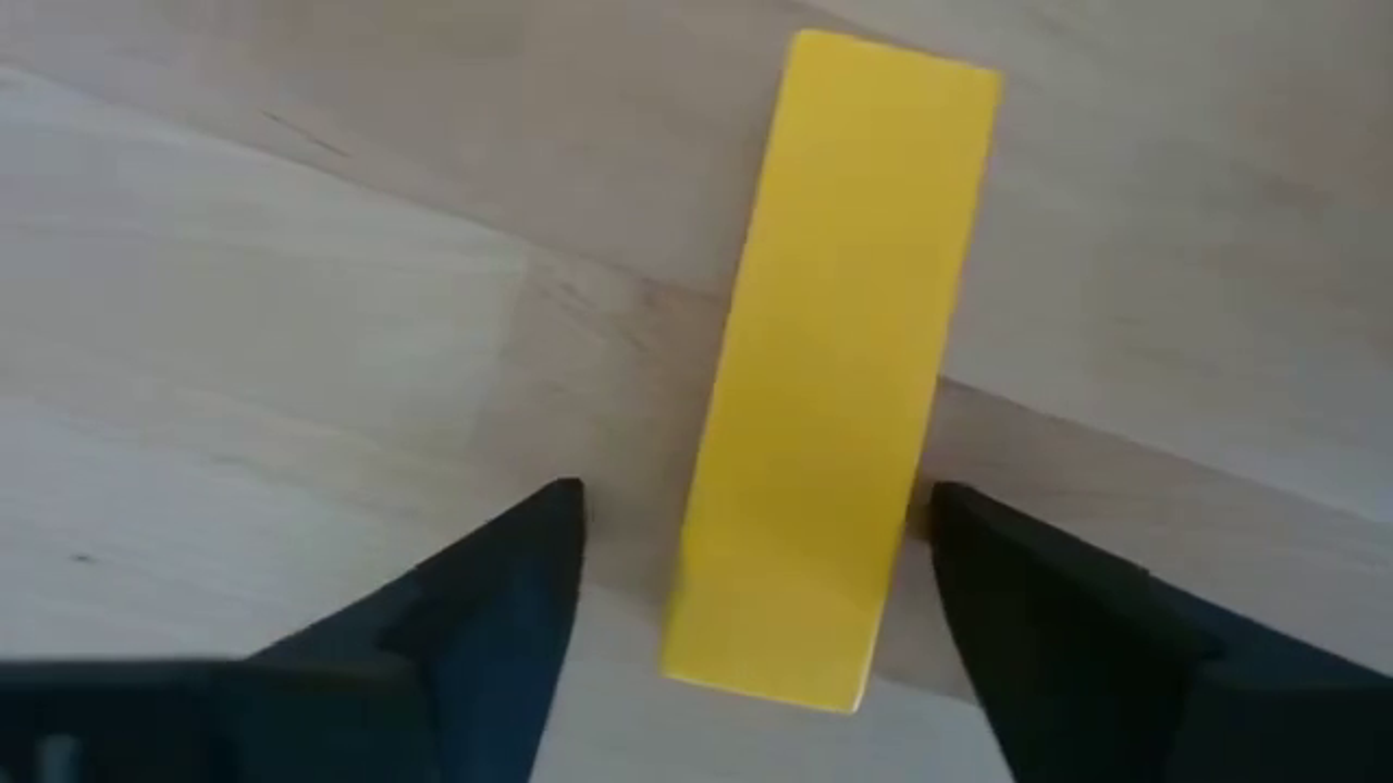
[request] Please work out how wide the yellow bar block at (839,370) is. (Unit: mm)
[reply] 27
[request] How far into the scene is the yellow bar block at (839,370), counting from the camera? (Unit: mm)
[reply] 87
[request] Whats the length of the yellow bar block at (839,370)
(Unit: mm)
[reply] 82
